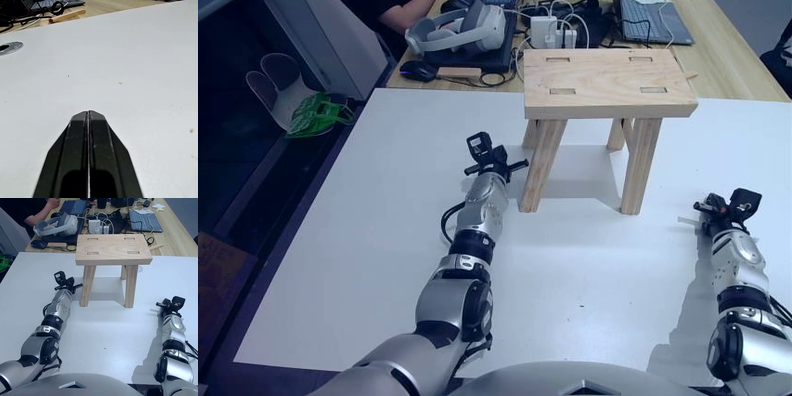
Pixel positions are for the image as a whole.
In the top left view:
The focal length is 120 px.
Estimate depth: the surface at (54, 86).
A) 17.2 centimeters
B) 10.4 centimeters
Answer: A)
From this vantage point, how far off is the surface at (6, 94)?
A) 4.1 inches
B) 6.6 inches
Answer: B)
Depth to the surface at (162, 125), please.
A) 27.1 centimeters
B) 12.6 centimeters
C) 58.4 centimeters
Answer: B)
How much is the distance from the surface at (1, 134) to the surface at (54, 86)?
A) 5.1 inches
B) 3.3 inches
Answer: B)
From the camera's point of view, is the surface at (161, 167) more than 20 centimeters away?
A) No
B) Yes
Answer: A)
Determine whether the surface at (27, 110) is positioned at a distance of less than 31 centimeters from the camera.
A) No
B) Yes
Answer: B)
